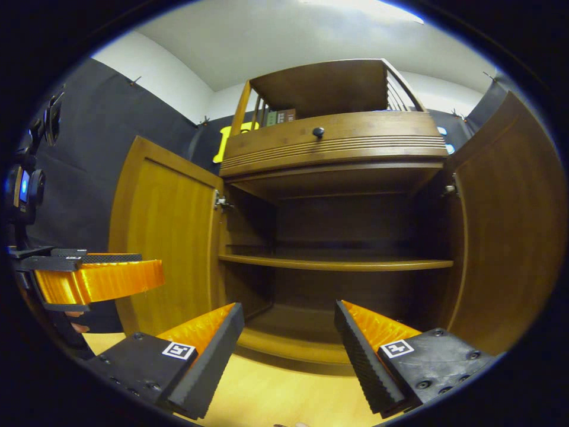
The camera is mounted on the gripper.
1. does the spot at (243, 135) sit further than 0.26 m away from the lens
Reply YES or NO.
YES
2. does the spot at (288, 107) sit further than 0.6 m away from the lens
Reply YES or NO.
YES
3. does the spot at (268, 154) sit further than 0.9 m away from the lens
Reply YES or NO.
NO
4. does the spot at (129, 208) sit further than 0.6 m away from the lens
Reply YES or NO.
NO
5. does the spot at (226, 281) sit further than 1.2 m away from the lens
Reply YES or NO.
NO
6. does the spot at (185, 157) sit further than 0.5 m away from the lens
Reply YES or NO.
YES
